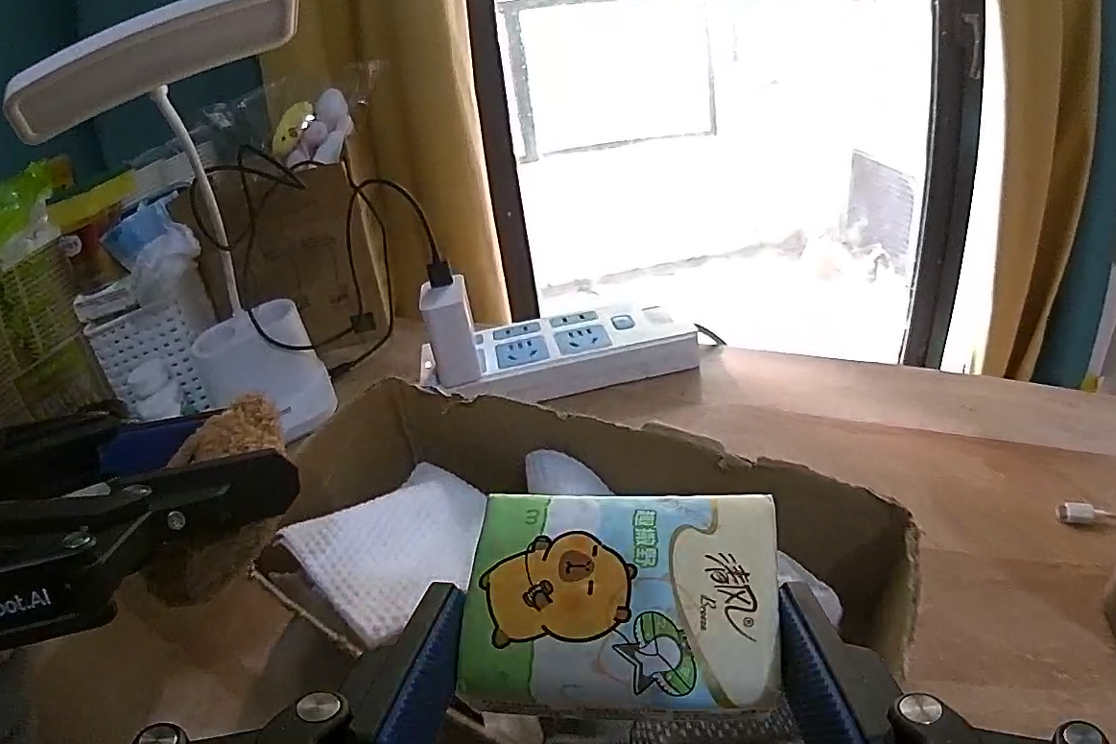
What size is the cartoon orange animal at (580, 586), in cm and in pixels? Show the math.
Real span ≈ 2.9 cm
Edges: (488, 599), (631, 579)
Span in pixels = √((631 - 488)² + (599 - 579)²) = 144 px
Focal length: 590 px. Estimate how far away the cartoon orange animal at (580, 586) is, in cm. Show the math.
Depth = focal length · real span / span in pixels = 590 · 2.9 / 144 = 11.9 cm
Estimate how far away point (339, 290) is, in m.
0.450
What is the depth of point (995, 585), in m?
0.233
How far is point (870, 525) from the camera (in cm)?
20.3
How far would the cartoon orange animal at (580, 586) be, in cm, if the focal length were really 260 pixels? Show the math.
Depth = focal length · real span / span in pixels = 260 · 2.9 / 144 = 5.2 cm
